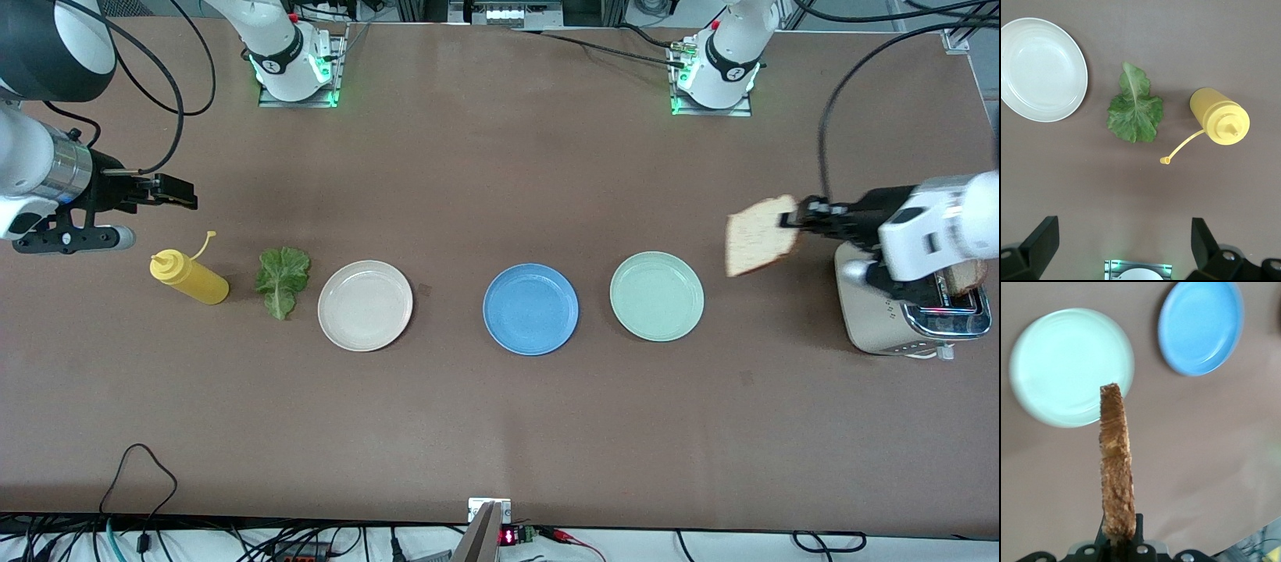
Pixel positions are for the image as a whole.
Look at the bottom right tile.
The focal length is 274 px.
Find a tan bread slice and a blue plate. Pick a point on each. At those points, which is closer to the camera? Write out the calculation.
Tan bread slice: at (1116, 466), depth ≈ 12.1 cm
Blue plate: at (1201, 321), depth ≈ 55.4 cm
Comparison: 12.1 < 55.4
Answer: tan bread slice
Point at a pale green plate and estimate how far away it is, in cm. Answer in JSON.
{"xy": [1071, 367], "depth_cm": 47.3}
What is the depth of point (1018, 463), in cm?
50.1
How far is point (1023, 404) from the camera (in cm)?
46.5
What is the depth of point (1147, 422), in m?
0.599
